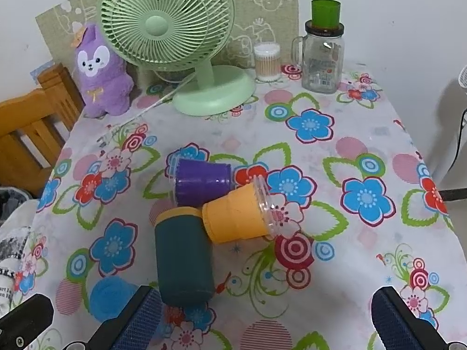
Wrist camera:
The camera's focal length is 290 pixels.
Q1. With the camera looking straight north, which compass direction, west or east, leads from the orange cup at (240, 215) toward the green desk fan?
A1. west

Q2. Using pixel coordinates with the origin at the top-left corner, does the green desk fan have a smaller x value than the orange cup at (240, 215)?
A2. yes

